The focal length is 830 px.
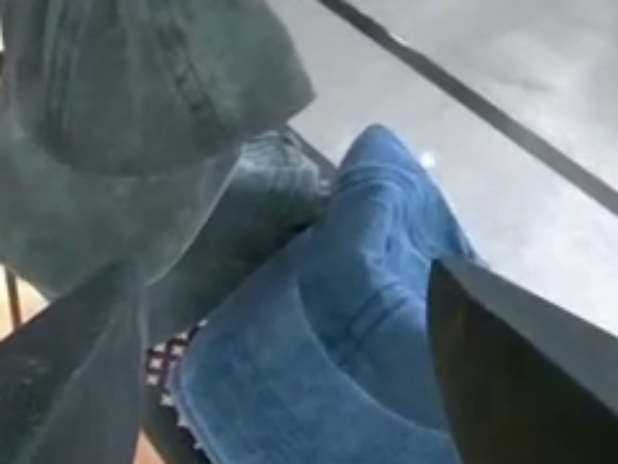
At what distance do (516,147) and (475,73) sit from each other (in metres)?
0.30

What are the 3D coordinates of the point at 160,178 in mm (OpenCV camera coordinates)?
(-76, -27, 414)

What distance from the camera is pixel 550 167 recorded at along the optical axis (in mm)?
2128

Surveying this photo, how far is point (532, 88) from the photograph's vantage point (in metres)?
2.34

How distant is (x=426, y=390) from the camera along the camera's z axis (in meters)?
0.41

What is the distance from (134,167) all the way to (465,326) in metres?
0.34

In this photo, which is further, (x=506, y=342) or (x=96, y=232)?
(x=96, y=232)

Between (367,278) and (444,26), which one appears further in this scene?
(444,26)

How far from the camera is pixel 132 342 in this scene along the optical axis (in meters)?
0.09

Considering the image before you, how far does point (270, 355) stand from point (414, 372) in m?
0.07

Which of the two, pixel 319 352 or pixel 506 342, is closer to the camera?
pixel 506 342

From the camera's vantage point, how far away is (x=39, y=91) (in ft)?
1.32

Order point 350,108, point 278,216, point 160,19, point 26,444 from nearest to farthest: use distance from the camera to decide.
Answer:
1. point 26,444
2. point 160,19
3. point 278,216
4. point 350,108

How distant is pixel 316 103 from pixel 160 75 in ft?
6.05

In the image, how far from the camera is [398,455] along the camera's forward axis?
421 millimetres

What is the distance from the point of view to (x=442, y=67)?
7.724 feet

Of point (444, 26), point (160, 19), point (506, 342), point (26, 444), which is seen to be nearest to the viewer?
point (26, 444)

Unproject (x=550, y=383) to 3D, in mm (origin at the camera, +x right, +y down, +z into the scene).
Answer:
(21, 13, 79)

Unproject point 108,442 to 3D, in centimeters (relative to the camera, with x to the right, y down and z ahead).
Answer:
(-2.0, 2.1, 8.4)

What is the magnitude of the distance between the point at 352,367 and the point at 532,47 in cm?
223.2

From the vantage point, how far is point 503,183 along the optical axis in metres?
2.07

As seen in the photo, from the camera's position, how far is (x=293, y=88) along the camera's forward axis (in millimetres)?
377

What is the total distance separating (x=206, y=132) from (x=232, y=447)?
15.5cm
